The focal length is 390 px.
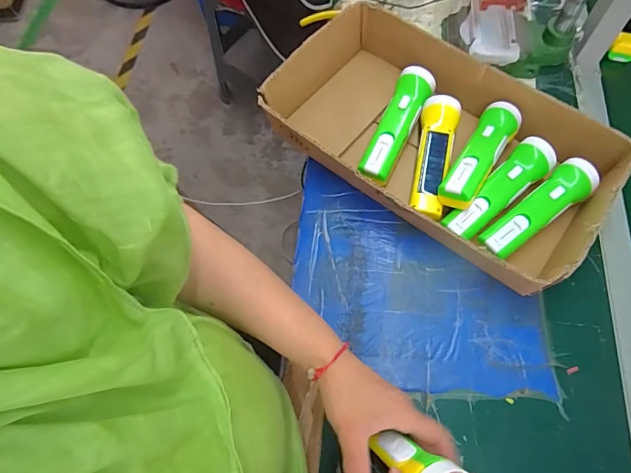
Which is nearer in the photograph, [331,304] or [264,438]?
[264,438]

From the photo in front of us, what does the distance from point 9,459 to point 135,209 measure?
11.7 centimetres

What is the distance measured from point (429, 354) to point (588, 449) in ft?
0.662

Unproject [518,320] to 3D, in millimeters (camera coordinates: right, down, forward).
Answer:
(250, 103, 447)

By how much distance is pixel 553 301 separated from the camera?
453 mm

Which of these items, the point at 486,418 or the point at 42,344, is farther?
the point at 486,418

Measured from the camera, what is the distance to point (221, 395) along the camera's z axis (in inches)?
9.89

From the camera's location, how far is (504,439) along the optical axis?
1.306ft

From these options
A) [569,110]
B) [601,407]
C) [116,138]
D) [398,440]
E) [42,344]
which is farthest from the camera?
[569,110]

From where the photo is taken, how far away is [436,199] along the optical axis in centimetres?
48.6

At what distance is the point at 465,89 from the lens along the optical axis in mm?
560

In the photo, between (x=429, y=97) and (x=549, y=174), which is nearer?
(x=549, y=174)

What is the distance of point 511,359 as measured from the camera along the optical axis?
431mm

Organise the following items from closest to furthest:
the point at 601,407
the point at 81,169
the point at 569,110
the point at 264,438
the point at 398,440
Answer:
the point at 81,169 < the point at 264,438 < the point at 398,440 < the point at 601,407 < the point at 569,110

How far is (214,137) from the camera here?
5.140 feet

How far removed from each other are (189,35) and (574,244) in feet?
5.821

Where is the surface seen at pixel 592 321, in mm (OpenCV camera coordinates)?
(347, 106, 445)

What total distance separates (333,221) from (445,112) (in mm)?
209

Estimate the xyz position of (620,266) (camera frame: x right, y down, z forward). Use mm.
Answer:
(422, 40, 493)

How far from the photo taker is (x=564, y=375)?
16.53 inches

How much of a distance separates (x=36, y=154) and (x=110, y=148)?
0.044 metres

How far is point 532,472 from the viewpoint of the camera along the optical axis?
38.1 cm

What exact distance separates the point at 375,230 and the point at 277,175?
98.0 centimetres
